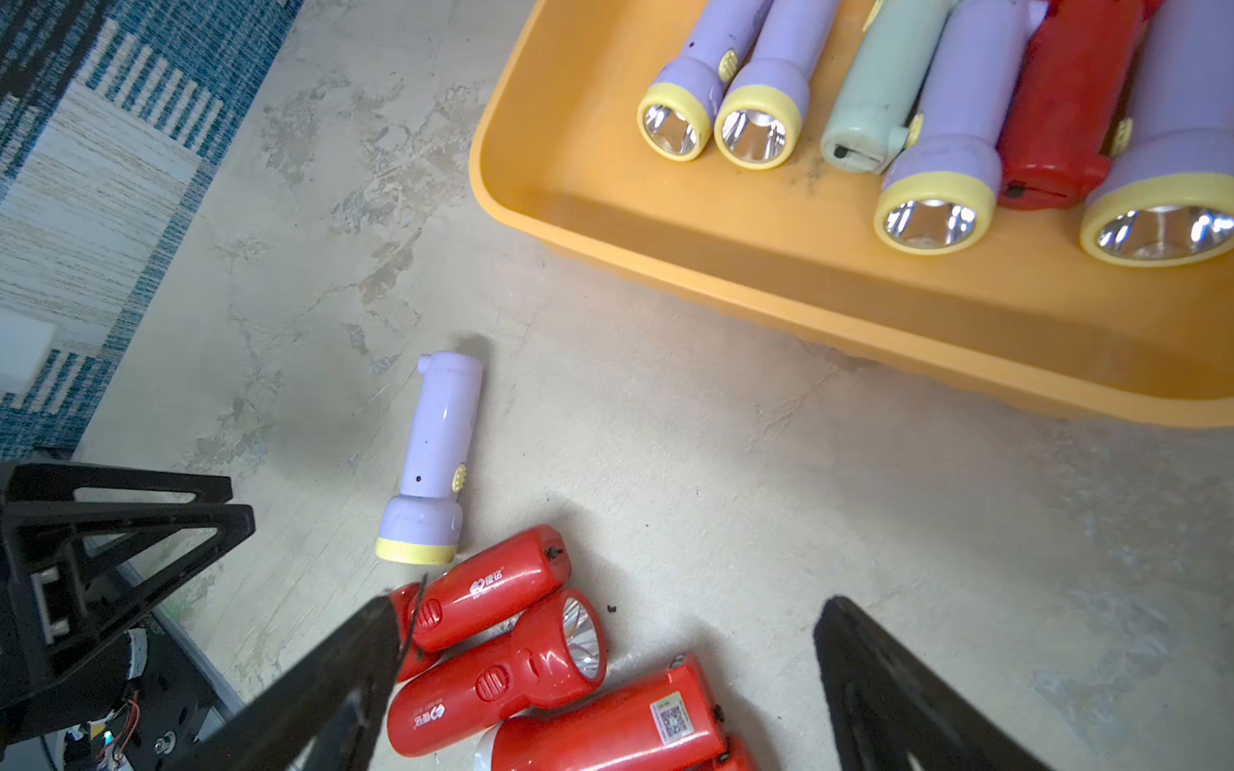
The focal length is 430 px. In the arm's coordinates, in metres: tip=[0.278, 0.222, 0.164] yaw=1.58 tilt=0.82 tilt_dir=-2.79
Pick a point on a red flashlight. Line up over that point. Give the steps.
Red flashlight: at (542, 665)
Spot straight below the gripper: (706, 569)
Offset right in the picture: about -0.074 m
Offset up in the picture: about -0.040 m
Picture right, in the arm's axes = (cos(yaw), sin(yaw)) = (cos(1.58), sin(1.58)) = (-0.009, 1.000)
Picture up, in the arm's axes = (-sin(yaw), cos(yaw)) = (-1.000, -0.009)
Move = offset right * picture right + offset up * picture up = -0.074 * (-0.009, 1.000) + (-0.040) * (-1.000, -0.009) = (0.041, -0.074) m
Target = tip + move = (0.278, 0.222) + (0.041, -0.074) = (0.319, 0.148) m
Distance to move = sqrt(0.041^2 + (-0.074)^2) = 0.085 m
Lined up before the move (within 0.02 m)? 0.085 >= 0.02, so no
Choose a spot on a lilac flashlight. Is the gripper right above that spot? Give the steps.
Lilac flashlight: at (421, 520)
Spot straight below the gripper: (706, 569)
Offset right in the picture: about -0.157 m
Offset up in the picture: about 0.021 m
Picture right, in the arm's axes = (cos(yaw), sin(yaw)) = (cos(1.58), sin(1.58)) = (-0.009, 1.000)
Picture up, in the arm's axes = (-sin(yaw), cos(yaw)) = (-1.000, -0.009)
Move = offset right * picture right + offset up * picture up = -0.157 * (-0.009, 1.000) + 0.021 * (-1.000, -0.009) = (-0.020, -0.157) m
Target = tip + move = (0.278, 0.222) + (-0.020, -0.157) = (0.258, 0.065) m
Distance to move = sqrt((-0.020)^2 + (-0.157)^2) = 0.158 m
Lined up (within 0.02 m)? 0.158 >= 0.02, so no
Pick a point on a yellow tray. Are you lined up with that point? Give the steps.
Yellow tray: at (1064, 333)
Spot straight below the gripper: (706, 569)
Offset right in the picture: about 0.170 m
Offset up in the picture: about 0.101 m
Picture right, in the arm's axes = (cos(yaw), sin(yaw)) = (cos(1.58), sin(1.58)) = (-0.009, 1.000)
Picture up, in the arm's axes = (-sin(yaw), cos(yaw)) = (-1.000, -0.009)
Move = offset right * picture right + offset up * picture up = 0.170 * (-0.009, 1.000) + 0.101 * (-1.000, -0.009) = (-0.103, 0.169) m
Target = tip + move = (0.278, 0.222) + (-0.103, 0.169) = (0.175, 0.391) m
Distance to move = sqrt((-0.103)^2 + 0.169^2) = 0.198 m
Lined up (within 0.02 m)? 0.198 >= 0.02, so no
